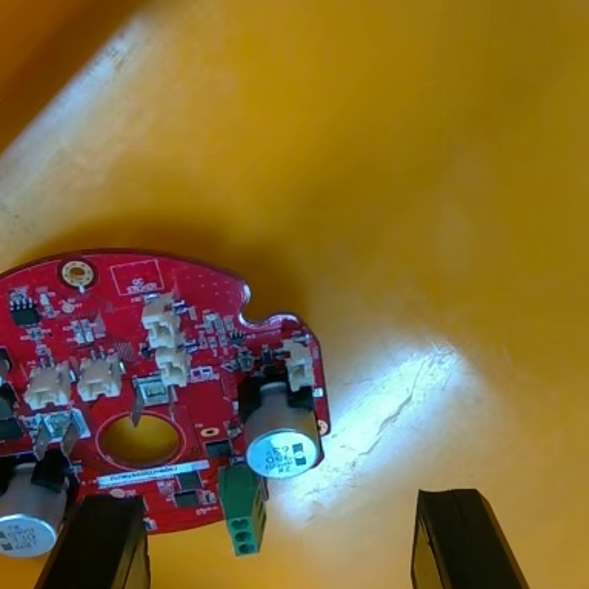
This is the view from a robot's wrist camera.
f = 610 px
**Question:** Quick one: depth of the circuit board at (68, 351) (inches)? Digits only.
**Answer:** 5.1

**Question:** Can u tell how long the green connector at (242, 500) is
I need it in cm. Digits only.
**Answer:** 2.2

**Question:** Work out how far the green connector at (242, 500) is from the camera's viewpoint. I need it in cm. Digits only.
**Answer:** 14.6

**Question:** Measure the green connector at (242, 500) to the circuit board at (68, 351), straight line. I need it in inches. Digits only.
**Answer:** 2.2

